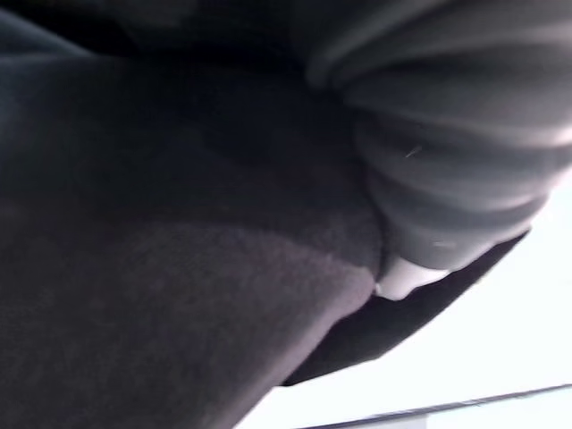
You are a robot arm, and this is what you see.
More than 4.3 in between the camera and point (x=248, y=390)? Write 1 for yes and 0 for no.
=> 0
What distance separates the black cloth at (x=160, y=268) from the camera? Give it in inches.
=> 2.8 in.
What's the distance from my viewpoint to point (x=39, y=77)? Give it in inches.
=> 3.3 in.
